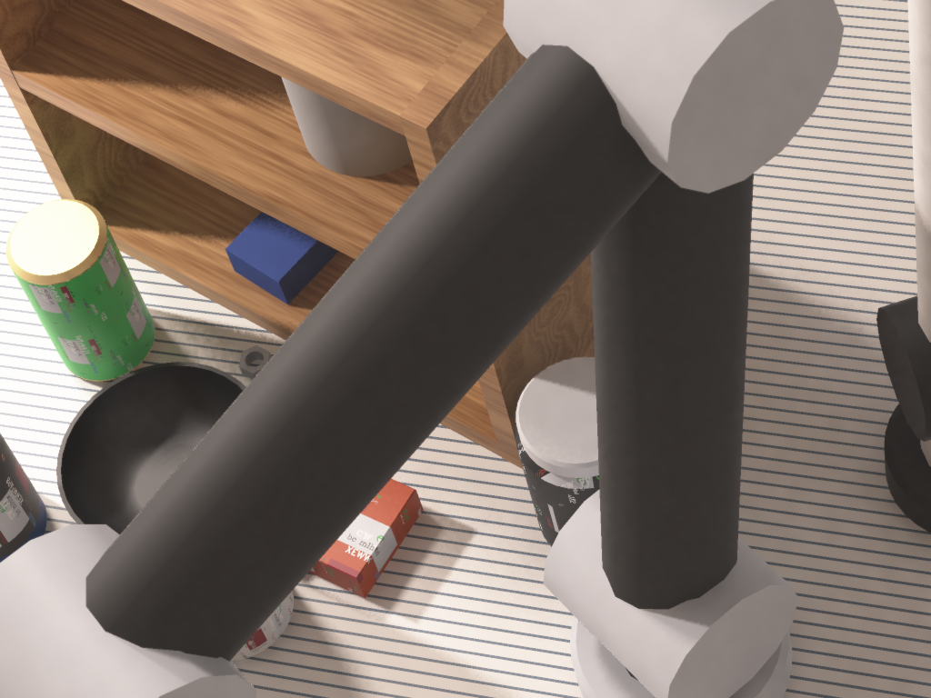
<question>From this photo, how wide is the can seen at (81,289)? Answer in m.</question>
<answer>0.06</answer>
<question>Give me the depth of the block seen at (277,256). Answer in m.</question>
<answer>1.60</answer>
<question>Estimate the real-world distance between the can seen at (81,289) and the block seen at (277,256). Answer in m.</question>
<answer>0.14</answer>
